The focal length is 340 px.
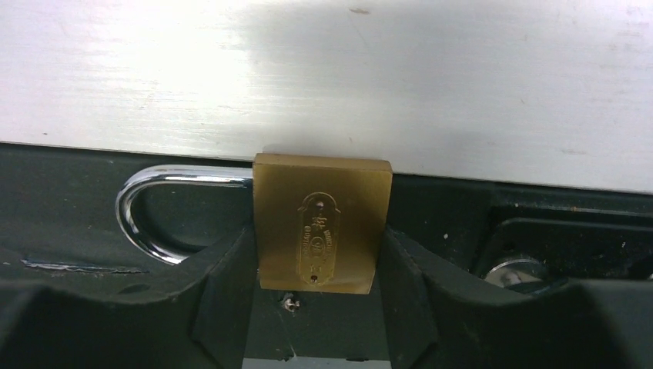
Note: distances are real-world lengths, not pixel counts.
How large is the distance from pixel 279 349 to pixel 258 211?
109 mm

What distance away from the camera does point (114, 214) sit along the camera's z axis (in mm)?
144

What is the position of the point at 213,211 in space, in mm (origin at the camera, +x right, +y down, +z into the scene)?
(-47, 12, 142)

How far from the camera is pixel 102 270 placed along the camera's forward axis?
6.32 inches

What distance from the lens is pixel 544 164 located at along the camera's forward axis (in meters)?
0.129

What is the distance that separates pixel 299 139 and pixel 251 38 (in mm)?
38

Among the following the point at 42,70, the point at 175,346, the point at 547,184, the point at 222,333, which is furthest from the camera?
the point at 547,184

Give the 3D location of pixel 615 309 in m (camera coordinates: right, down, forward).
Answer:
(0.029, 0.012, 0.032)

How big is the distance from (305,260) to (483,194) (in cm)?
7.8

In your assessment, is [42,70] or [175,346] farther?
[42,70]

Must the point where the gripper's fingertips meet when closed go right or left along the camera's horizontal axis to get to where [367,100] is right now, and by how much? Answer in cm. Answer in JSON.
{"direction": "right", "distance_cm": 1.8}

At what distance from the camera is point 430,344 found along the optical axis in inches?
2.89

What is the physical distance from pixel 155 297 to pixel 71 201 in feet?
0.367

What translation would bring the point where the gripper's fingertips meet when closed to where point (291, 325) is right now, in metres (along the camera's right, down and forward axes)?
(-0.015, 0.059, 0.033)

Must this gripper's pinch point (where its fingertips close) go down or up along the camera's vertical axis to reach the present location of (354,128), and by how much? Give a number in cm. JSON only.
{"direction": "up", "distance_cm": 3.8}

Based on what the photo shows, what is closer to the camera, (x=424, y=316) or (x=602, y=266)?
(x=424, y=316)

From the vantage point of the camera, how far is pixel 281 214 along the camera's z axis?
0.423 ft

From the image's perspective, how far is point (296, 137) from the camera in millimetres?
124

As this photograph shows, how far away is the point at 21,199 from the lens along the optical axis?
0.460ft

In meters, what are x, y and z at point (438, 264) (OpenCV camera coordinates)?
(0.031, 0.022, 0.092)

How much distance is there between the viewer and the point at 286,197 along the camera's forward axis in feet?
0.412

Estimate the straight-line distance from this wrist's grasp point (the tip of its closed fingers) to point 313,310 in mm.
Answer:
55

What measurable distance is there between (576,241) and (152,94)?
18.1 centimetres

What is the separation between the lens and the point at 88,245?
0.154 m

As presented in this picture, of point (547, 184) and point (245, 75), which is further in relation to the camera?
point (547, 184)

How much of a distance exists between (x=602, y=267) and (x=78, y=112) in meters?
0.228

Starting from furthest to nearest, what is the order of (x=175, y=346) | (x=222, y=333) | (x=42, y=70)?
(x=42, y=70)
(x=222, y=333)
(x=175, y=346)
